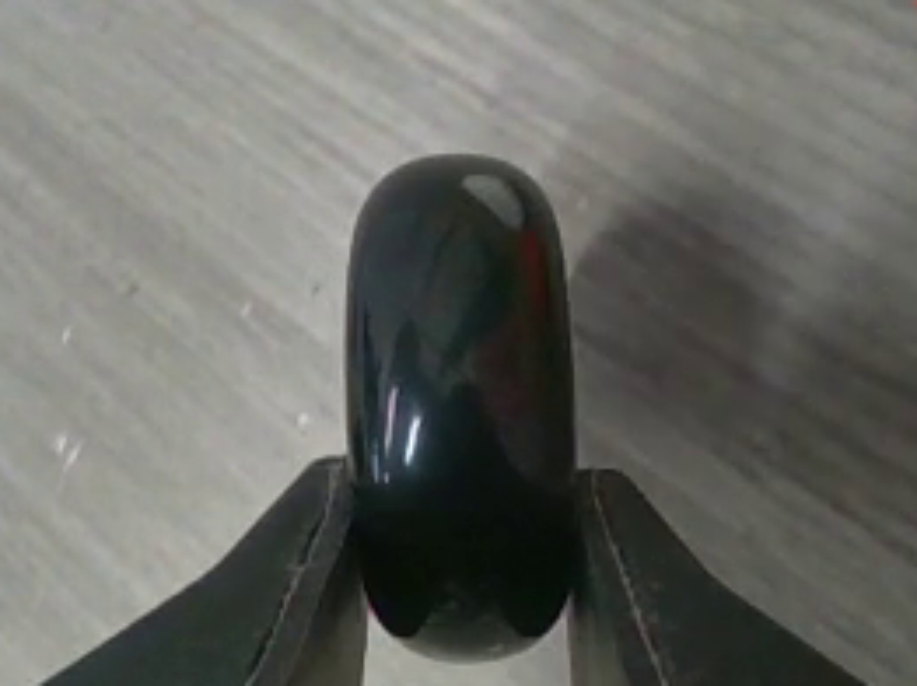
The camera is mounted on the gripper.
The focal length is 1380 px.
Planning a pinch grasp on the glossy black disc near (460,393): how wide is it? 2.0cm
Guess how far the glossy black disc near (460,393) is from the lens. 11.6cm
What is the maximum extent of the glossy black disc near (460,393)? 4.6cm
